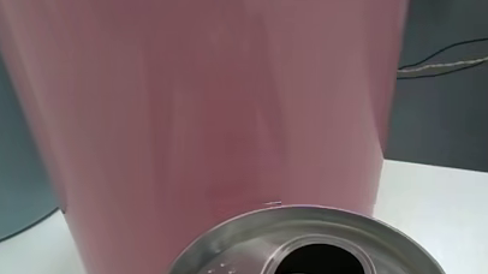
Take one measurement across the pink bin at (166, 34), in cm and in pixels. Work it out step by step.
Physical span ≈ 12.9 cm
Opposite edges: (13, 73), (394, 73)
Apparent span = 394 - 13 = 381 px
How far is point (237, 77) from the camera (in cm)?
12.7
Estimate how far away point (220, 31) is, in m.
0.12
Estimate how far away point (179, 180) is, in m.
0.15
